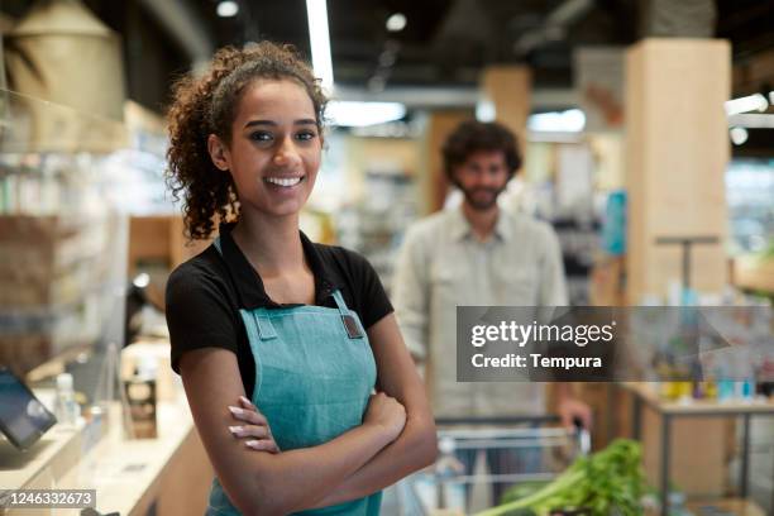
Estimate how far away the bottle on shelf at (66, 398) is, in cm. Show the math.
Opposite edges: (65, 372), (69, 424)
Real span ~ 12.4 cm
Span in the image = sqrt((69 - 65)**2 + (424 - 372)**2) = 52 px
Focal length ~ 830 px
Depth = focal length * real span / span in the image = 830 * 12.4 / 52 = 197.9 cm
